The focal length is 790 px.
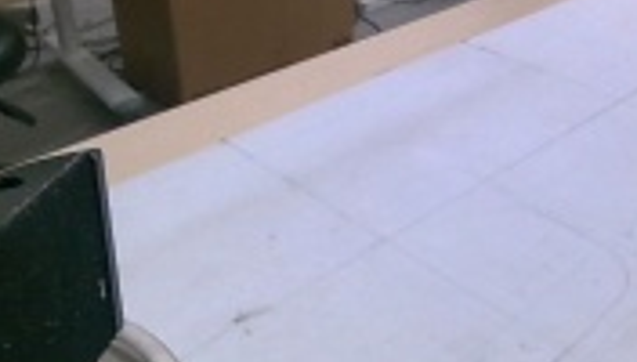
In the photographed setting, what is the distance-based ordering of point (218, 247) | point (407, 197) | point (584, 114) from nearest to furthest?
point (218, 247), point (407, 197), point (584, 114)

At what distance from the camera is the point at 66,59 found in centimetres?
202.5

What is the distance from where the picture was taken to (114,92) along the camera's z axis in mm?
1880

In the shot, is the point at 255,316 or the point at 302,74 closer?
the point at 255,316

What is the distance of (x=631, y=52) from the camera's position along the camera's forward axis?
1.799 ft

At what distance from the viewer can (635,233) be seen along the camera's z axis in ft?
1.185

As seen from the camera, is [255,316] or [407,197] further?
[407,197]

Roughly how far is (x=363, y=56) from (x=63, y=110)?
1.483m

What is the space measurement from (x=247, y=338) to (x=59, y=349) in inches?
9.44

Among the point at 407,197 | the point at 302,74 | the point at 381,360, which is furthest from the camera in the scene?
the point at 302,74

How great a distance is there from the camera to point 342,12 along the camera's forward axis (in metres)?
2.059

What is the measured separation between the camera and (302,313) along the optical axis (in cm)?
32.9

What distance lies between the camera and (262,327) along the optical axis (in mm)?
323

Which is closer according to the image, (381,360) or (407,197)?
(381,360)

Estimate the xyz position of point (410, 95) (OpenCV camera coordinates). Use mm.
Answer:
(60, -55, 499)

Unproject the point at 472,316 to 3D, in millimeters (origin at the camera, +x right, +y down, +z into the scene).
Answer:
(64, 56, 320)

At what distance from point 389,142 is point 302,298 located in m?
0.139

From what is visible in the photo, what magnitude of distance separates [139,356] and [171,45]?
1546 mm

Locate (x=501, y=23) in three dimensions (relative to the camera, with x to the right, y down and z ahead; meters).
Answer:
(0.147, -0.126, 0.612)

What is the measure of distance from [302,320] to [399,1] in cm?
222.3

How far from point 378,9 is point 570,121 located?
6.557 ft

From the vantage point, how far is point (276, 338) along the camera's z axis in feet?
1.041

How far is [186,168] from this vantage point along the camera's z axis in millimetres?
434
